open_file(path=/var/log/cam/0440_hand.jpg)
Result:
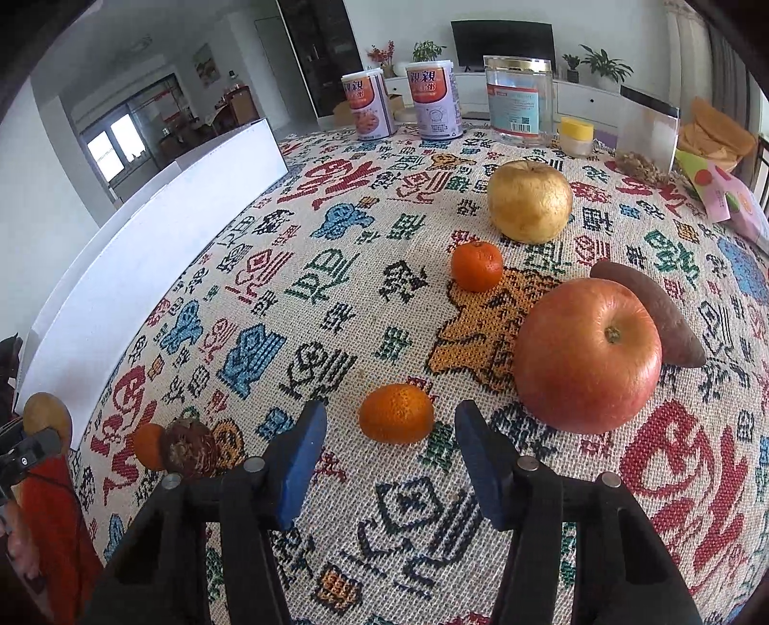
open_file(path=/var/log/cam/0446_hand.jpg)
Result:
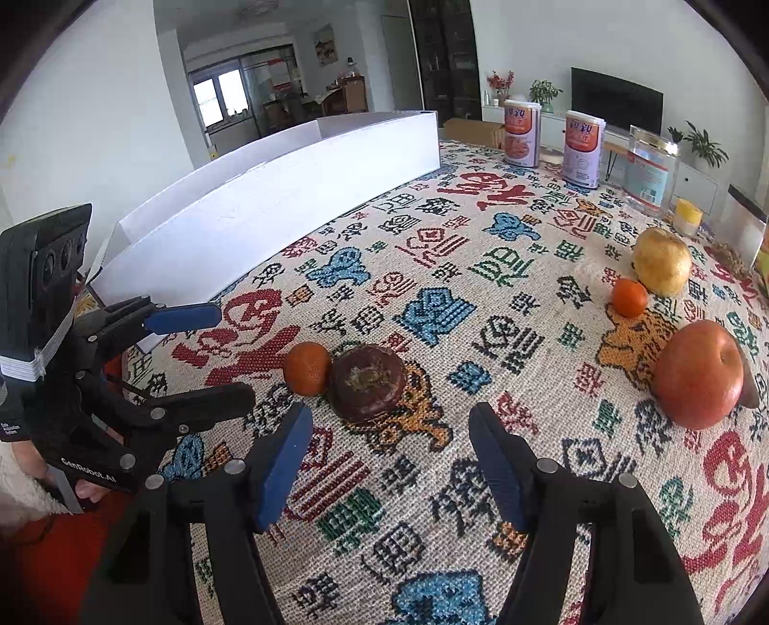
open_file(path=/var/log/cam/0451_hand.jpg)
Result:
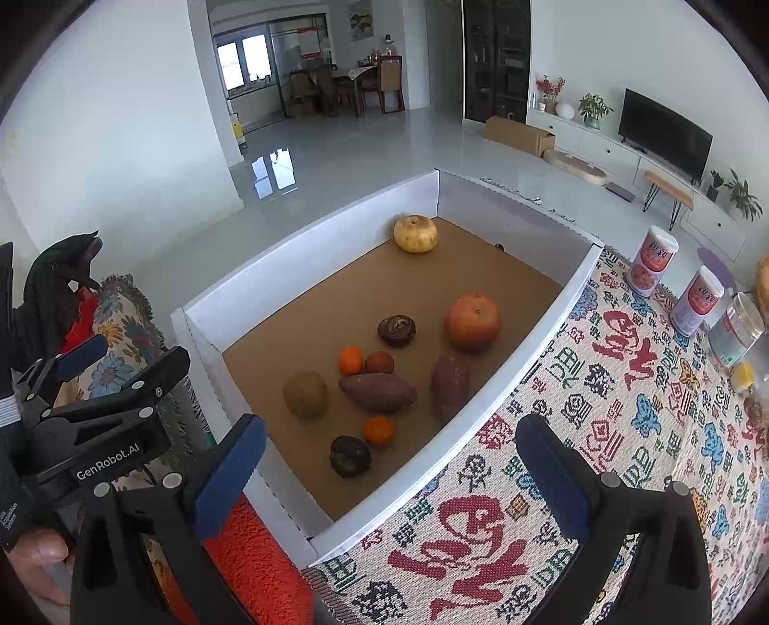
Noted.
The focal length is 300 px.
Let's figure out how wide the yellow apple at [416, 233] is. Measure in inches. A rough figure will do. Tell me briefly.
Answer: About 3 inches across.
